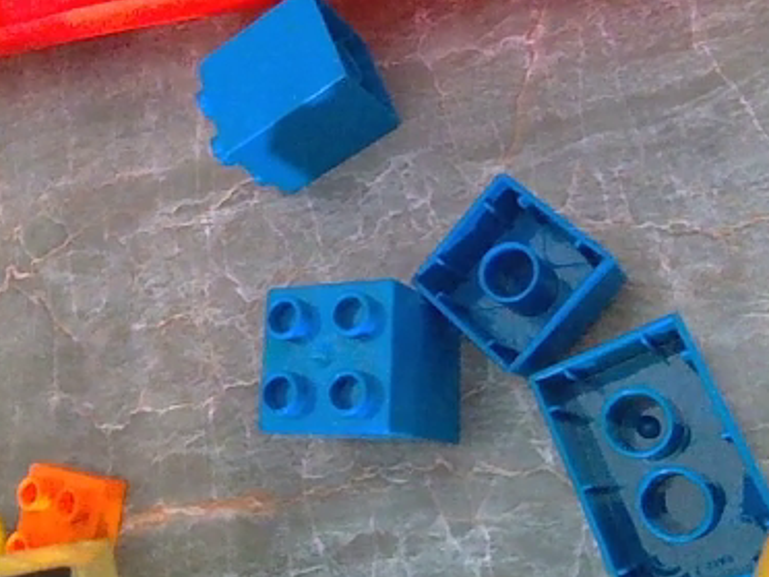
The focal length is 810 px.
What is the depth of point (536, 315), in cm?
18.0
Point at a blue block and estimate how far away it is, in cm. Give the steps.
Position in the image: (292, 96)
Opposite edges: (245, 30), (332, 166)
Size in pixels = √((332 − 245)² + (166 − 30)²) = 161 px
Physical size ≈ 4.3 cm
Distance = focal length × physical size ÷ size in pixels = 810 × 4.3 ÷ 161 = 21.6 cm
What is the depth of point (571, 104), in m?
0.20
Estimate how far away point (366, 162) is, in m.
0.22
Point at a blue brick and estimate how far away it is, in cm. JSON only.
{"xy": [362, 360], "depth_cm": 16.6}
